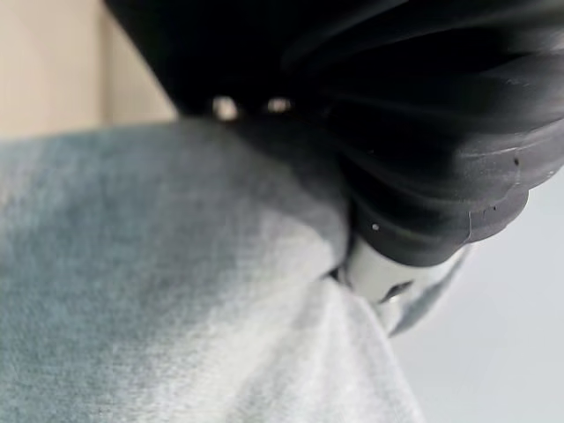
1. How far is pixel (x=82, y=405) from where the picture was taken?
6.6 cm or so.
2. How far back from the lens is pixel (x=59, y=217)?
7.7 cm or so.
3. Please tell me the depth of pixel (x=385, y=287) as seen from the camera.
Looks like 9.1 cm.
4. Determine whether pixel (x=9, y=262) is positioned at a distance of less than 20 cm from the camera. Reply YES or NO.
YES
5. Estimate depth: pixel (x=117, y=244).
It's about 7.7 cm away.
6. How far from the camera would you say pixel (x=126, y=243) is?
About 7.7 cm.
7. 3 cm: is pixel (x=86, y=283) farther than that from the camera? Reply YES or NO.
YES
